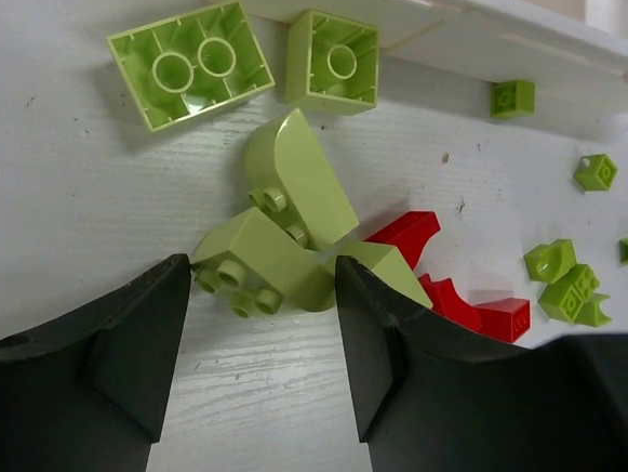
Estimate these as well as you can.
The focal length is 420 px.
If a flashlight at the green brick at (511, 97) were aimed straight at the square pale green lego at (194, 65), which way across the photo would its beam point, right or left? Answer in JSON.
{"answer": "left"}

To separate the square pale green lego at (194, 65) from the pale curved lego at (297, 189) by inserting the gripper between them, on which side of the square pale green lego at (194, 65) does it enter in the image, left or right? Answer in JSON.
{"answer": "right"}

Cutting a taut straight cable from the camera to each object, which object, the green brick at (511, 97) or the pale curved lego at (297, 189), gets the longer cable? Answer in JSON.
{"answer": "the green brick"}

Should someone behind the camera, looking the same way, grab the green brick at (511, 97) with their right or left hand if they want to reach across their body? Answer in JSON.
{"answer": "left"}

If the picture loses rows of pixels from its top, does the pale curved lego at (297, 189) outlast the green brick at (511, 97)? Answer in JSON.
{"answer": "yes"}

